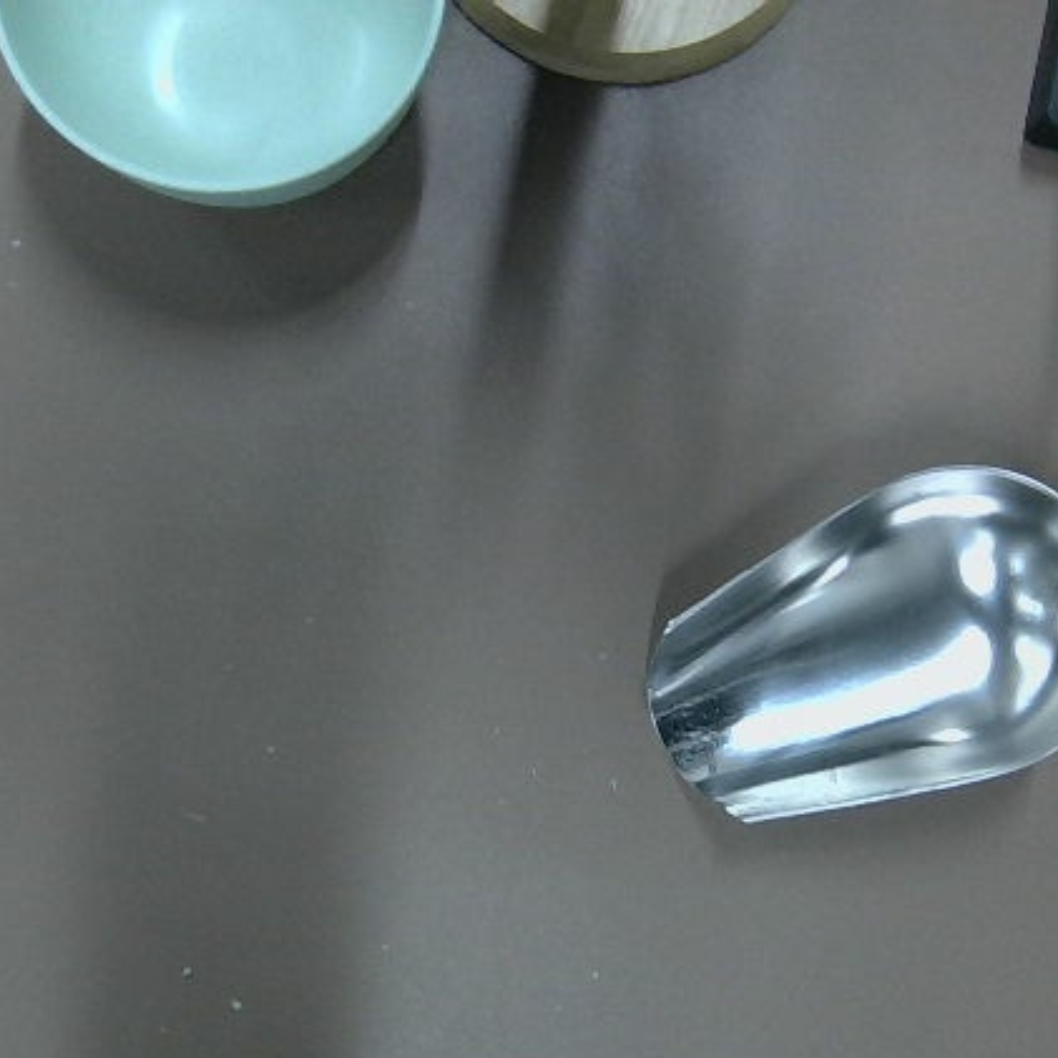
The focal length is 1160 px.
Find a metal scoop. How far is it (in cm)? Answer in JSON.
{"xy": [931, 642], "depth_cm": 36.9}
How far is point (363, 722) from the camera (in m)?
0.385
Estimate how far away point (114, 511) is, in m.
0.384
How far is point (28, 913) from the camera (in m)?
0.375
